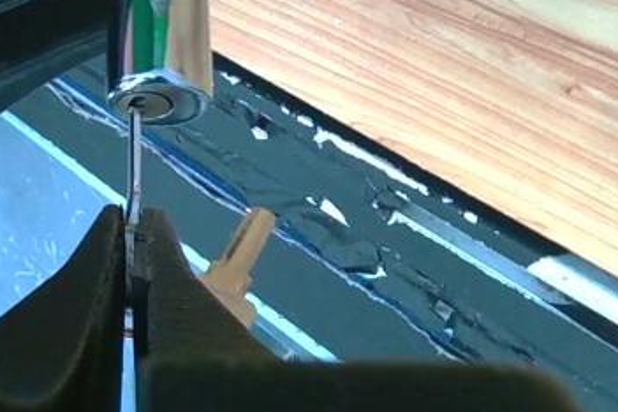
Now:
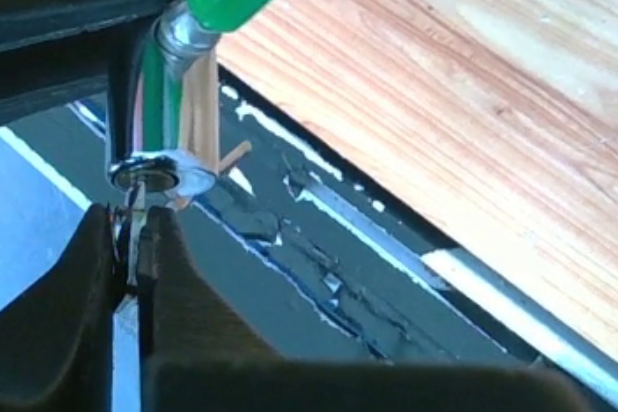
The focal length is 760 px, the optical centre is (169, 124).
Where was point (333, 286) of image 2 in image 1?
[445, 314]
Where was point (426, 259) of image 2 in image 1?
[535, 271]
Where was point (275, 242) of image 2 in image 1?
[378, 273]
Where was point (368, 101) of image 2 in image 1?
[435, 104]
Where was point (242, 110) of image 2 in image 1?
[319, 137]
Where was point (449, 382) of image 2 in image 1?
on the gripper
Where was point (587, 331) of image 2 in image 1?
out of view
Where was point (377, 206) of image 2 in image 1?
[470, 218]
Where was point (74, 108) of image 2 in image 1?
[171, 163]
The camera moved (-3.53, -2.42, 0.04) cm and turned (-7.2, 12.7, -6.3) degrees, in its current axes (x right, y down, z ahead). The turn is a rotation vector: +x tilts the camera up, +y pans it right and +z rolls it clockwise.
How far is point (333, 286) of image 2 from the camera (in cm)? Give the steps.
In image 1: (445, 314)
Lens distortion: small
With the camera's turn undone = (445, 314) rotated by (7.2, -12.7, 6.3) degrees = (246, 226)
Parallax in x = 246 − 333 = -87 px
Pixels from centre = 246 − 169 = 77 px
Depth = (focal length × move right − pixels from centre × move ahead) / parallax = (760 × (-3.53) − 77 × 0.04) / (-87) = (-2682.8 − 3.08) / (-87) = -2685.88 / (-87) = 30.9 cm
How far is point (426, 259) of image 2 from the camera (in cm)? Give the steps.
In image 1: (535, 271)
Lens distortion: small
With the camera's turn undone = (535, 271) rotated by (7.2, -12.7, 6.3) degrees = (329, 193)
Parallax in x = 329 − 426 = -97 px
Pixels from centre = 329 − 169 = 160 px
Depth = (focal length × move right − pixels from centre × move ahead) / parallax = (760 × (-3.53) − 160 × 0.04) / (-97) = (-2682.8 − 6.4) / (-97) = -2689.2 / (-97) = 27.7 cm
